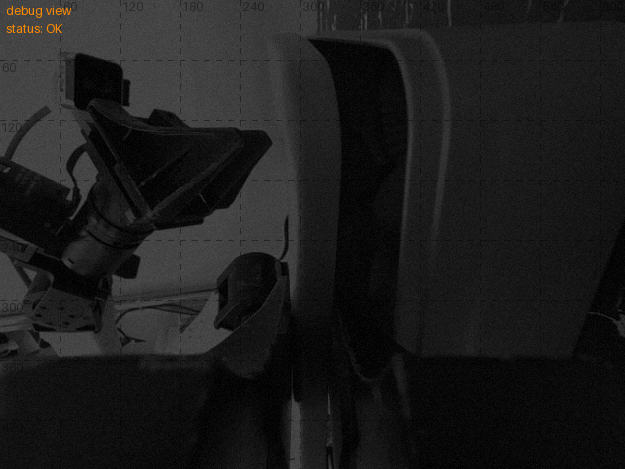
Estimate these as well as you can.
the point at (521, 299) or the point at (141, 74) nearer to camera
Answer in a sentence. Checking the point at (521, 299) against the point at (141, 74), the one with less depth is the point at (521, 299).
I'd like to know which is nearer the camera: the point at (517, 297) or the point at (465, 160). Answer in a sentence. Depth-wise, of the point at (517, 297) and the point at (465, 160), the nearer is the point at (465, 160).
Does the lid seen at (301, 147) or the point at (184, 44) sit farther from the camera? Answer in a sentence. Between the lid seen at (301, 147) and the point at (184, 44), the one lying at greater depth is the point at (184, 44).
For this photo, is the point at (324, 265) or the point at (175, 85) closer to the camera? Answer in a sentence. The nearer to the camera, of the point at (324, 265) and the point at (175, 85), is the point at (324, 265).
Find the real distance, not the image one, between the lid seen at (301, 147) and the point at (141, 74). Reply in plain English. Straight-line distance, the lid seen at (301, 147) to the point at (141, 74): 57.4 cm.
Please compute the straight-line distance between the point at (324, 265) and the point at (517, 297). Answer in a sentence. Taking depth into account, the point at (324, 265) and the point at (517, 297) are 5.3 cm apart.
